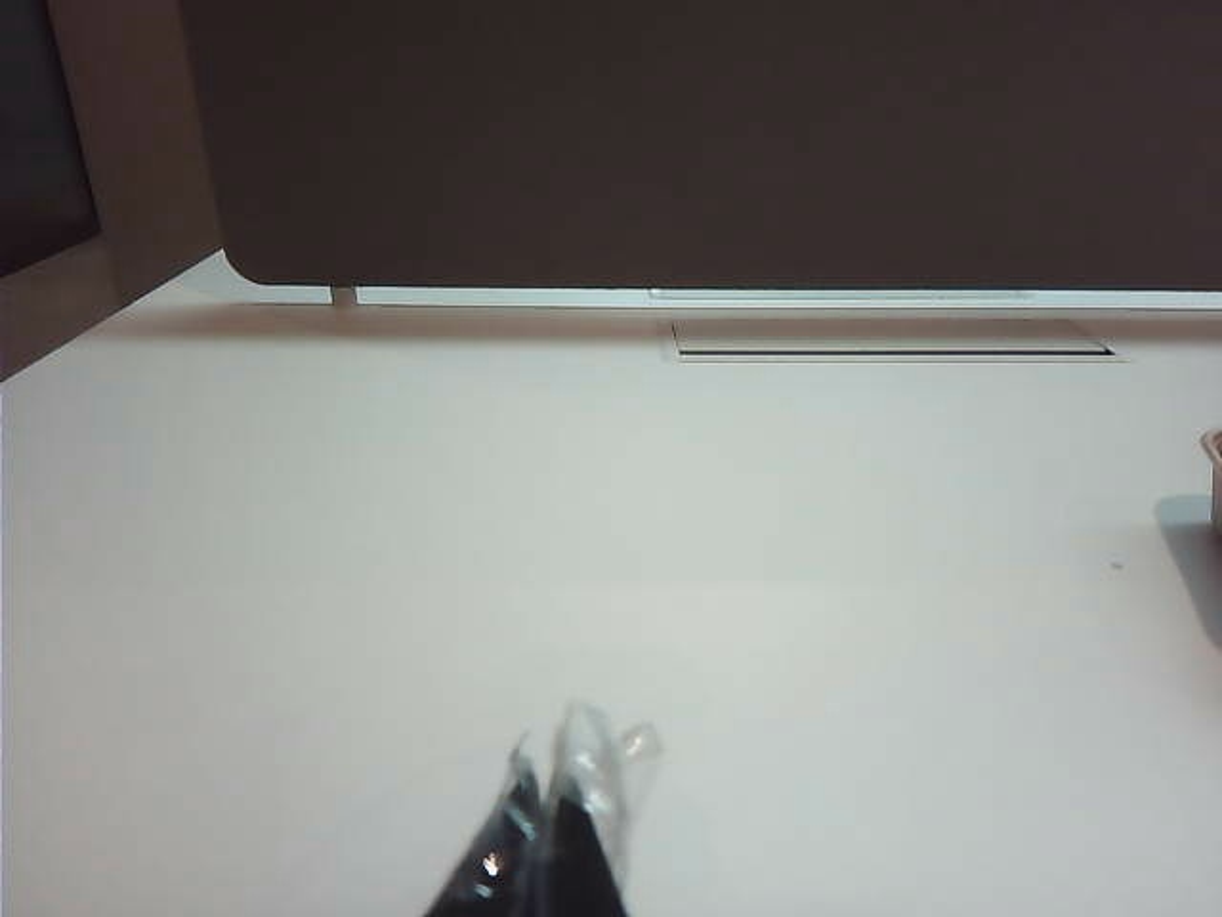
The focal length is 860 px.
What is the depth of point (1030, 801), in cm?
30.8
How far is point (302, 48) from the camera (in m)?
0.713
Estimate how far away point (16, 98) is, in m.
2.689
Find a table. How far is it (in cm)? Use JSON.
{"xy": [575, 497], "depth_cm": 50.2}
